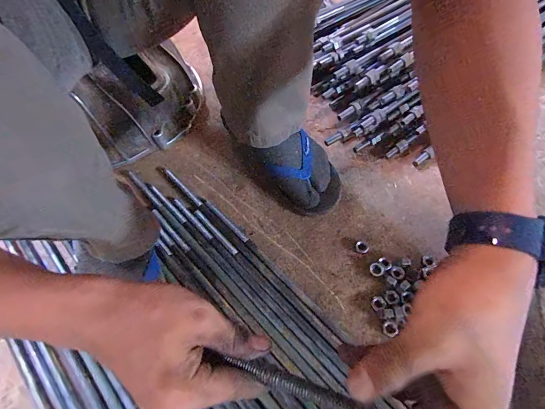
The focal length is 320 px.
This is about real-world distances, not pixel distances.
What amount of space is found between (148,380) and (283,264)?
0.296 m

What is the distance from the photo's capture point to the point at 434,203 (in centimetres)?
50.7

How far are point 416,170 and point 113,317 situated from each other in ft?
1.615

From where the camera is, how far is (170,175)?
0.548m

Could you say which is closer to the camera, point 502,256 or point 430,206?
point 502,256

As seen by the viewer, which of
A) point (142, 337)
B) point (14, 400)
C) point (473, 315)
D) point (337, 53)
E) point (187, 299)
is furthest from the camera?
point (337, 53)

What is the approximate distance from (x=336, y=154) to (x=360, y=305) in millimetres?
257

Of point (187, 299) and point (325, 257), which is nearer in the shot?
point (187, 299)

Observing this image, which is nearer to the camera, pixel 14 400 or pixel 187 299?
pixel 187 299

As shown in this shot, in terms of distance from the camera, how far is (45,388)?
40.1cm

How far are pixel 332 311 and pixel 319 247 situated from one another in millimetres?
93

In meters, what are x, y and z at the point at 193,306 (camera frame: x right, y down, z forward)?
(-0.052, 0.068, 0.212)

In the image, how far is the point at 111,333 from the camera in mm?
198

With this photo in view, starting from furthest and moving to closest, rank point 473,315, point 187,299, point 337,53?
1. point 337,53
2. point 187,299
3. point 473,315

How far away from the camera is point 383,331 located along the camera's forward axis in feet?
1.335

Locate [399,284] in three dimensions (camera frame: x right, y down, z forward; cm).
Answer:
(17.2, 10.7, 42.7)

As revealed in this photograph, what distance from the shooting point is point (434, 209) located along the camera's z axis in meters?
0.500

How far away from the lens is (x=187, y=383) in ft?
0.609

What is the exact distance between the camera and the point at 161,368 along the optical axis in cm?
18.6

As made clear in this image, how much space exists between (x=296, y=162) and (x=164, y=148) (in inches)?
9.72

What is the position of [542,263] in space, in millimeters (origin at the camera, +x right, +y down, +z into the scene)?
(144, 32, 167)

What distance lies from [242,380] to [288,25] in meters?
0.304

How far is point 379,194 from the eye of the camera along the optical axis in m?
0.516
